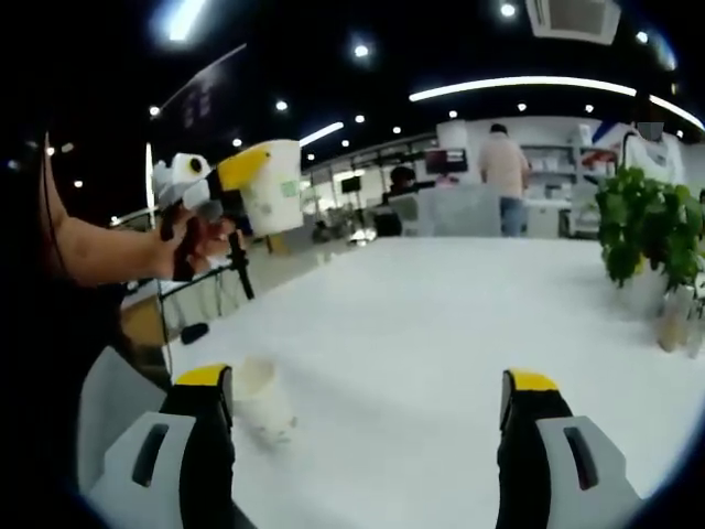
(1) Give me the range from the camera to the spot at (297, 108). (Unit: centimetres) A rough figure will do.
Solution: About 321 cm
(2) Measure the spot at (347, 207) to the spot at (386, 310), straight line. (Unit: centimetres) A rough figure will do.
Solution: About 562 cm
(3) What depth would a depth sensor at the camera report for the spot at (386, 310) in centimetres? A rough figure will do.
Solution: About 52 cm
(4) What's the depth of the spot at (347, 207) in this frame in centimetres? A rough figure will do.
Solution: About 587 cm
